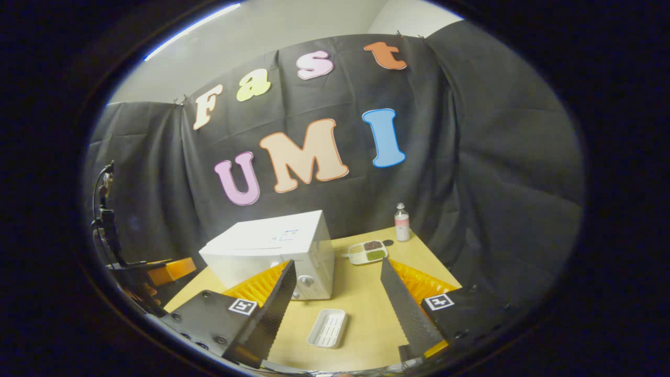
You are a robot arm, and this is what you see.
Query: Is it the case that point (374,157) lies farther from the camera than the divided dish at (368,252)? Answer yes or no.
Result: yes
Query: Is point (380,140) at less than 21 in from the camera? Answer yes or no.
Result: no
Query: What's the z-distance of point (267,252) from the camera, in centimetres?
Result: 38.2
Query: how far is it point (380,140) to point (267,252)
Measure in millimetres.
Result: 677
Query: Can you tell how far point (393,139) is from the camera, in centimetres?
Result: 71.6
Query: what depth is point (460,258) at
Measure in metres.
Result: 0.736
